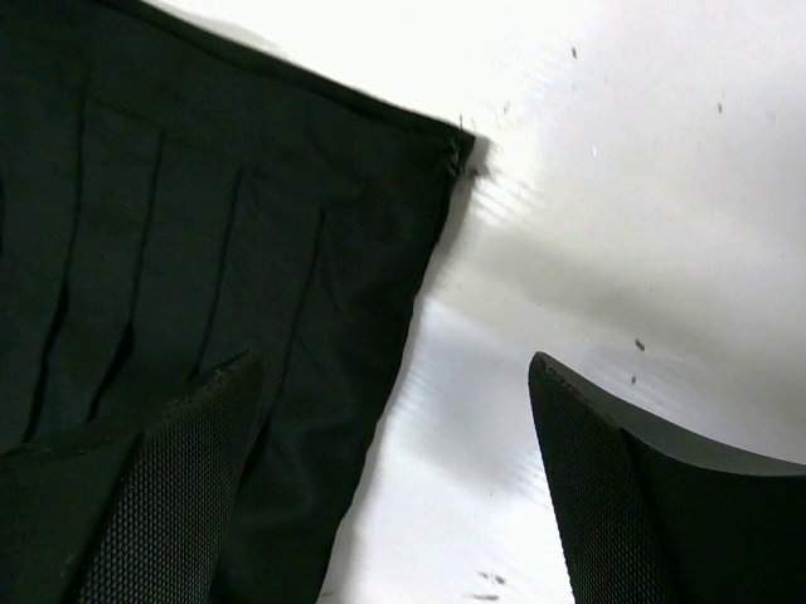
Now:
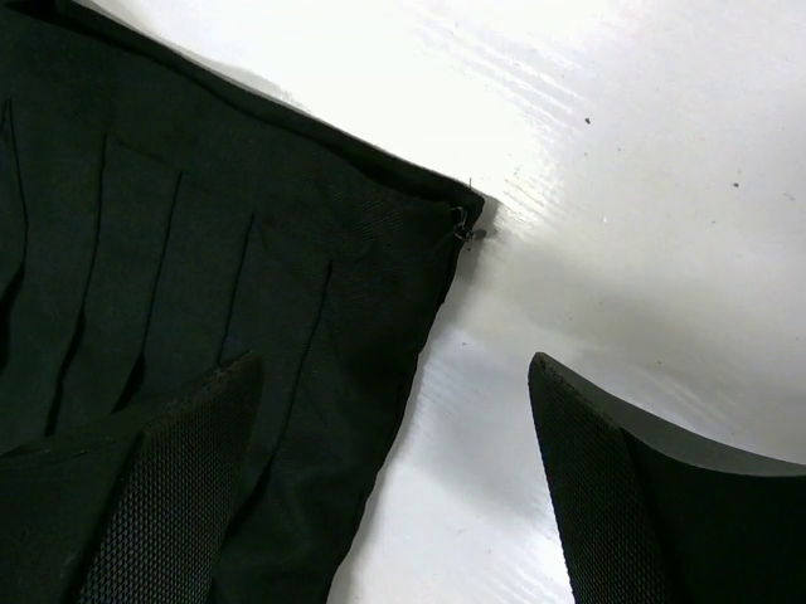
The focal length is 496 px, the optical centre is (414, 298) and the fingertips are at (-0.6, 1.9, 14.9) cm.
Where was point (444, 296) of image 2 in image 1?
[439, 236]
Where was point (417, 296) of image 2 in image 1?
[412, 234]
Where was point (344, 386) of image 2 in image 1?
[341, 335]
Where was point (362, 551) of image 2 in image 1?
[363, 505]
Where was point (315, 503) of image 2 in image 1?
[316, 457]
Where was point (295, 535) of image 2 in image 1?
[297, 490]
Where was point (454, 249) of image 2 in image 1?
[447, 187]
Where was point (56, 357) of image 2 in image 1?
[39, 333]
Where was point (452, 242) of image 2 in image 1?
[446, 178]
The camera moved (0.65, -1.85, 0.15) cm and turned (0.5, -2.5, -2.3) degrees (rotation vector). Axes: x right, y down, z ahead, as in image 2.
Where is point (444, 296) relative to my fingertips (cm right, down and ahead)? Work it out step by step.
In image 1: (439, 236)
Lens distortion: small
Without the rotation = (439, 236) rotated by (-0.5, 2.5, 2.3) degrees = (463, 242)
Shift in y = 242 - 296 = -54 px
Pixels from centre = 242 - 298 = -56 px
Depth = (focal length * move down - pixels from centre * move ahead) / shift = (496 * (-1.85) - (-56) * 0.15) / (-54) = (-917.6 - (-8.4)) / (-54) = -909.2 / (-54) = 16.8 cm
Right of the camera = (x - centre x) * depth / focal length = (444 - 414) * 16.8 / 496 = 1.0 cm
Down from the camera = (y - centre y) * depth / focal length = (296 - 298) * 16.8 / 496 = -0.1 cm
Offset = (right, down, depth) - fingertips = (1.0, -0.1, 16.8) - (-0.6, 1.9, 14.9) = (1.6, -2.0, 1.9) cm
Would the fingertips close on that exact spot? no
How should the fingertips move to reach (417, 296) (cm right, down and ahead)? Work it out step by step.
In image 1: (412, 234)
Lens distortion: small
Without the rotation = (412, 234) rotated by (-0.5, 2.5, 2.3) degrees = (436, 239)
Shift in y = 239 - 296 = -57 px
Pixels from centre = 239 - 298 = -59 px
Depth = (focal length * move down - pixels from centre * move ahead) / shift = (496 * (-1.85) - (-59) * 0.15) / (-57) = (-917.6 - (-8.85)) / (-57) = -908.75 / (-57) = 15.9 cm
Right of the camera = (x - centre x) * depth / focal length = (417 - 414) * 15.9 / 496 = 0.1 cm
Down from the camera = (y - centre y) * depth / focal length = (296 - 298) * 15.9 / 496 = -0.1 cm
Offset = (right, down, depth) - fingertips = (0.1, -0.1, 15.9) - (-0.6, 1.9, 14.9) = (0.7, -2.0, 1.0) cm
Would the fingertips close on that exact spot? no
